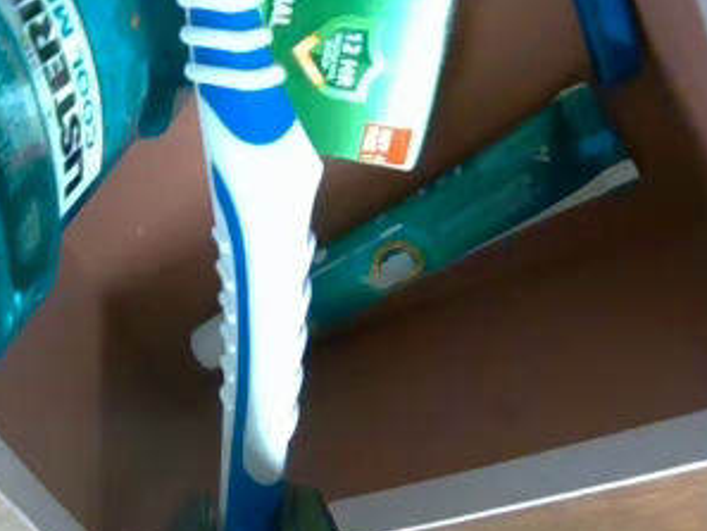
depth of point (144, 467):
9.7 inches
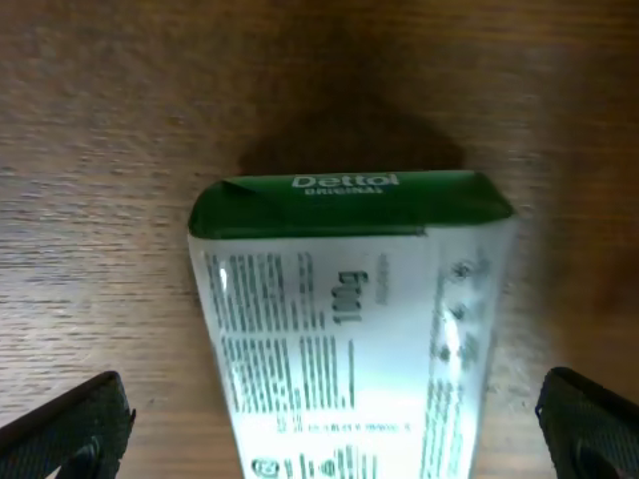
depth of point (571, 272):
4.0 inches
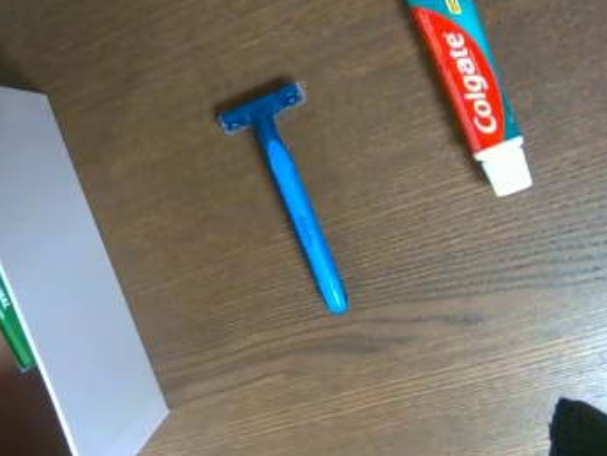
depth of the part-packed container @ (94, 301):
10.9 inches
